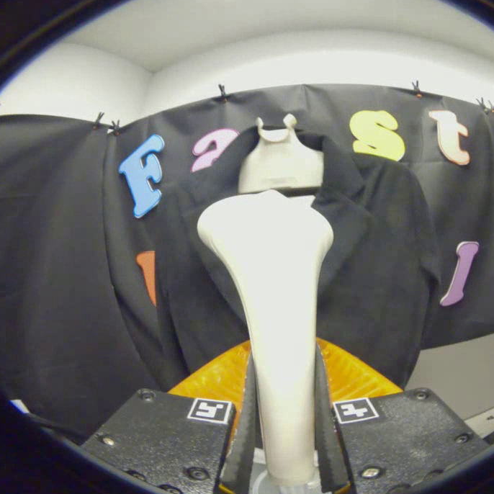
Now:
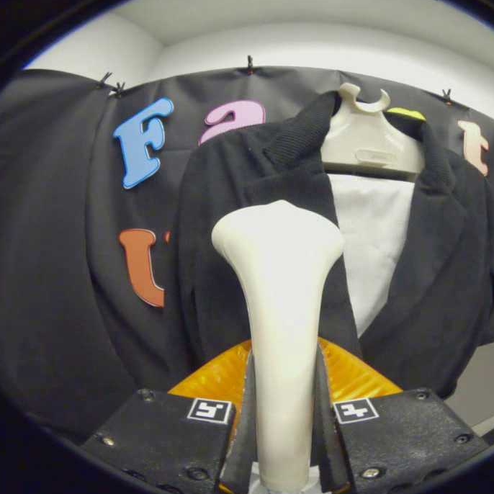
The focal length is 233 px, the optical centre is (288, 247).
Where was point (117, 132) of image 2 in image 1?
[121, 168]
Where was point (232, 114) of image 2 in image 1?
[214, 143]
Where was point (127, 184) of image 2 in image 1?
[137, 214]
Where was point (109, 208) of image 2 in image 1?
[125, 235]
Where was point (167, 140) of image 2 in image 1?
[164, 173]
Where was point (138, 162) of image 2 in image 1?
[143, 194]
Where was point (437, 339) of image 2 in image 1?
[353, 332]
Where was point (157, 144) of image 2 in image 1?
[156, 177]
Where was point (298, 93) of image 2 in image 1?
[269, 113]
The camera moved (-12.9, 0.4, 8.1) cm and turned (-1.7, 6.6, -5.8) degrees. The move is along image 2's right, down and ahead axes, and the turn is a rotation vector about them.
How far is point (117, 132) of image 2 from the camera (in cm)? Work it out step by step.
In image 1: (121, 168)
Lens distortion: too large to triangulate
Depth ≈ 58.5 cm
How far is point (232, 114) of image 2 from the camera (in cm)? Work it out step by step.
In image 1: (214, 143)
Lens distortion: too large to triangulate
Depth ≈ 62.9 cm
